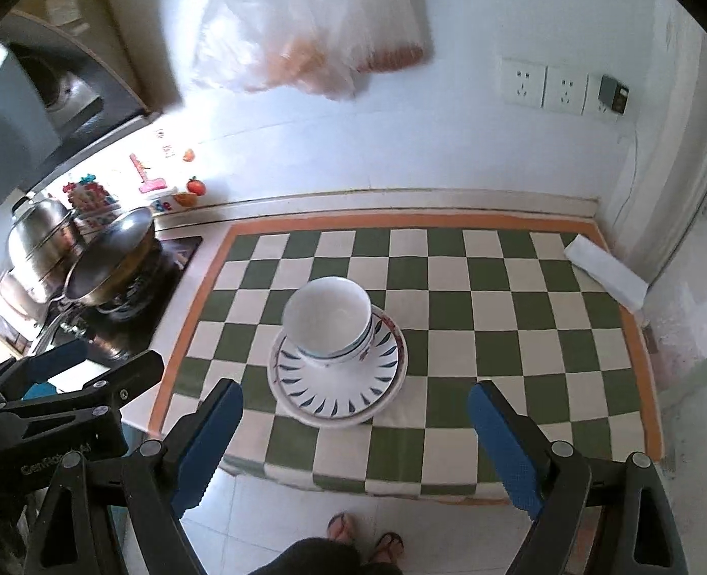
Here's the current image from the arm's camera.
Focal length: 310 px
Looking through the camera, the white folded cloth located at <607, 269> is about 46 centimetres away.
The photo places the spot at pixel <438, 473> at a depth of 35 centimetres.
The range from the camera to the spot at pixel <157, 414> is 46 centimetres.
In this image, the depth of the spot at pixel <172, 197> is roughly 74 centimetres.
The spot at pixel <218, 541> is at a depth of 87 centimetres.
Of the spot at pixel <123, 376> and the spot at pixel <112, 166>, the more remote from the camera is the spot at pixel <112, 166>.
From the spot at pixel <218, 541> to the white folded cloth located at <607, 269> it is 154 centimetres.
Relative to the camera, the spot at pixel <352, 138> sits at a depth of 57 centimetres.
